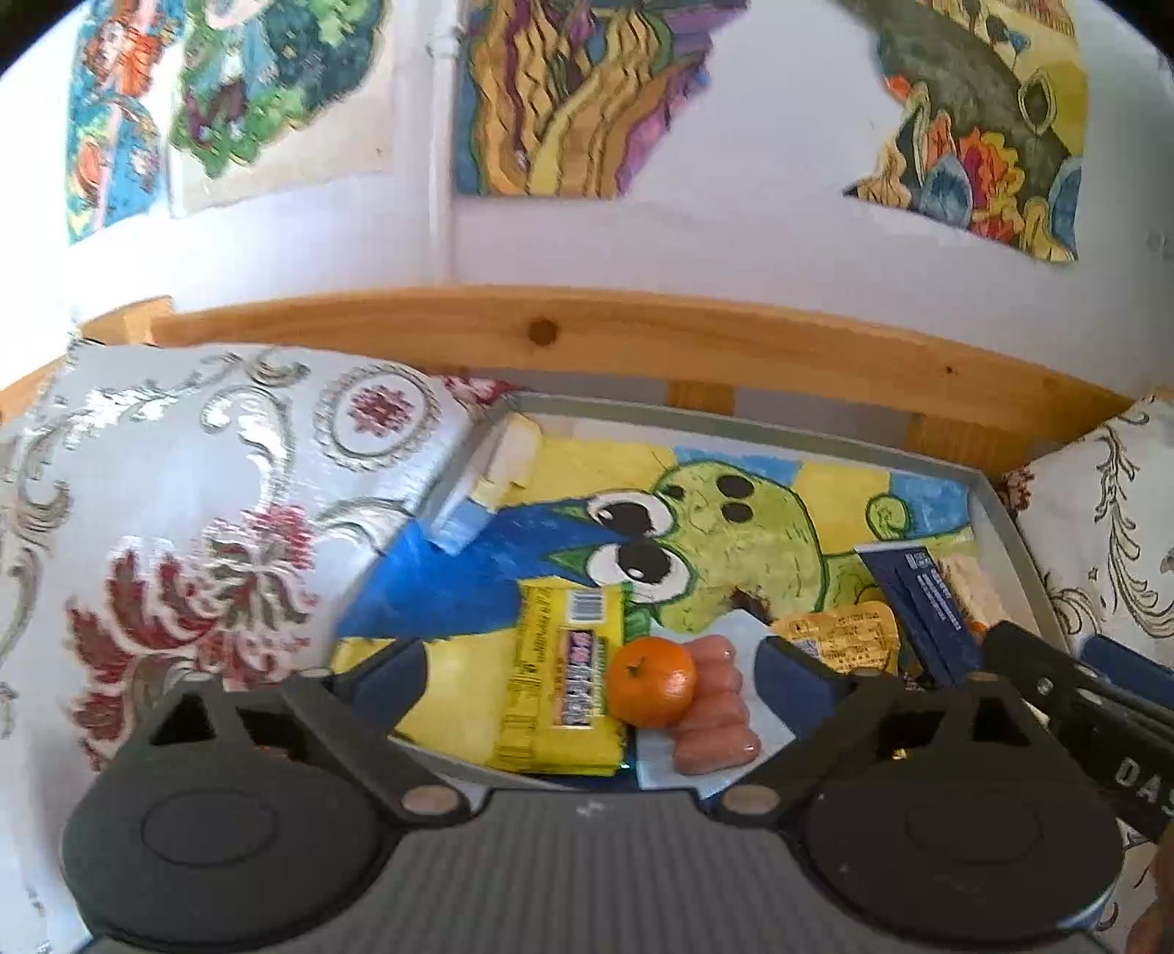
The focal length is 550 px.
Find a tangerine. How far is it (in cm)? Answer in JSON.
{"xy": [650, 680], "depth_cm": 20.1}
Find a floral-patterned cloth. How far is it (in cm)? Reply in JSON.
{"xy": [197, 508], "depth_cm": 21.7}
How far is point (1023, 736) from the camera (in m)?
0.062
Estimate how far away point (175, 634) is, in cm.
19.3
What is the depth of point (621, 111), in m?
0.308
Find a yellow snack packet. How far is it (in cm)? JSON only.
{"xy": [556, 723], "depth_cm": 20.7}
